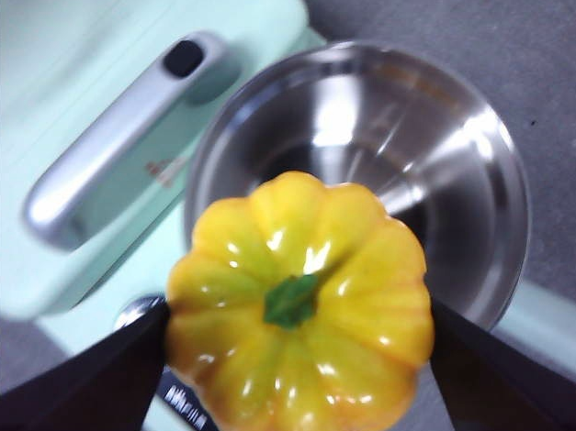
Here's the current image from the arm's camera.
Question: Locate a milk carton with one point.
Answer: I can't find the milk carton in this picture.

